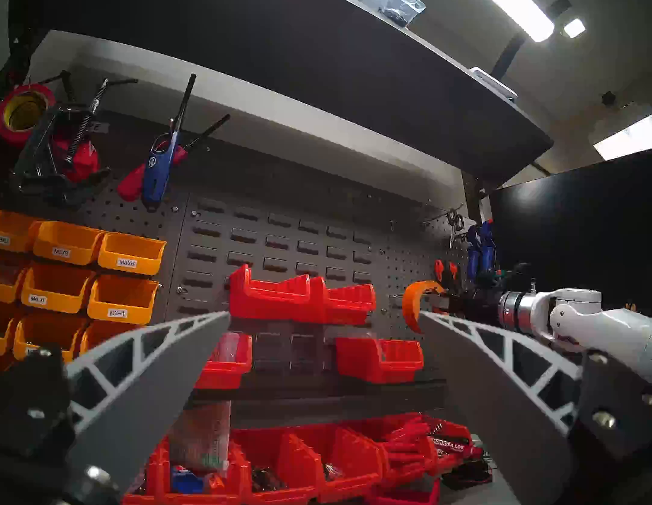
Question: Along the viewing direction, how far away is the surface at column 358, row 371?
Answer: Approximately 21.6 in.

Question: I'm wondering how far the surface at column 265, row 423 is from the surface at column 210, row 277.
Answer: Approximately 11.6 in.

Question: At what distance from the camera does the surface at column 285, row 264 appear?
Answer: Approximately 24.8 in.

Question: Please tell me the depth of the surface at column 331, row 286 as seen from the camera.
Answer: Approximately 26.3 in.

Question: How far is the surface at column 331, row 286 from the surface at column 285, row 264?
Answer: Approximately 4.7 in.

